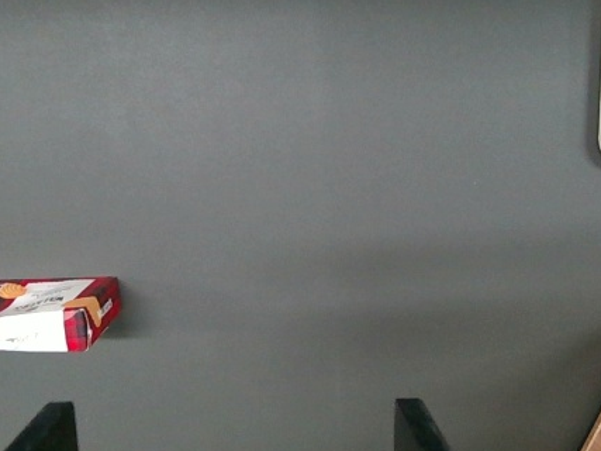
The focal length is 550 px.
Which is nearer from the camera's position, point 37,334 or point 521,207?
point 37,334

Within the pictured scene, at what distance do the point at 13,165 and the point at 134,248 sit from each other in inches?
5.90

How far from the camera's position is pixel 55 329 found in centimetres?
45.7

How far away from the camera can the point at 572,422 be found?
0.611 metres

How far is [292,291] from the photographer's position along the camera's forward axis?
0.578 metres

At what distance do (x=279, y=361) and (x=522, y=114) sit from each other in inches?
14.07

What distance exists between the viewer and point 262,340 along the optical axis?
58.4 centimetres

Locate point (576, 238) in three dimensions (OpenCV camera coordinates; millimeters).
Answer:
(285, 14, 580)

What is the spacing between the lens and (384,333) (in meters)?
0.589

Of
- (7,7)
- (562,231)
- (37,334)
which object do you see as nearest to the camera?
(37,334)

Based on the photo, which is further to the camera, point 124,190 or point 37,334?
point 124,190

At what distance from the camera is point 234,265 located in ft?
1.875

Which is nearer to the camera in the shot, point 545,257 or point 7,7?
point 7,7

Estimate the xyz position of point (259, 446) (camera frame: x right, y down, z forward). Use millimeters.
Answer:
(-46, 245, 602)

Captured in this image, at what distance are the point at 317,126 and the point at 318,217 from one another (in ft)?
0.306

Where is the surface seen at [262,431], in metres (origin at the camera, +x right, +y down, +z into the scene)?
(-0.043, 0.228, 0.600)

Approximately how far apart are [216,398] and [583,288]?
1.338 ft

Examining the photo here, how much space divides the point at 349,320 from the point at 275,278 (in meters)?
0.092

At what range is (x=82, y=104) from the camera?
21.22 inches

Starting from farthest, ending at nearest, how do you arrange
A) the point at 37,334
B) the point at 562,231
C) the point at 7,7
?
the point at 562,231, the point at 7,7, the point at 37,334

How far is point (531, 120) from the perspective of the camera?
561 millimetres

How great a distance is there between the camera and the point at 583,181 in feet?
1.876

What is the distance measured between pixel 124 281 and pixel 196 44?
25.5 cm
